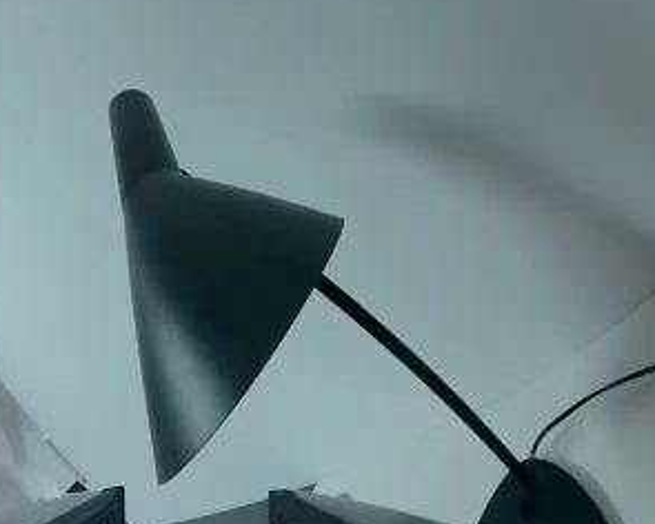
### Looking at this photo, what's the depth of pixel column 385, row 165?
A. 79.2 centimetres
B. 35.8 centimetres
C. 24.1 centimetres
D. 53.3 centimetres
B

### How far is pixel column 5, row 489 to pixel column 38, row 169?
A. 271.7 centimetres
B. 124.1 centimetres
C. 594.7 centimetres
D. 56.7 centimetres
C

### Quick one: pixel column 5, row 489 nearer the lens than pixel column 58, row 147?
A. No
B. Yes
A

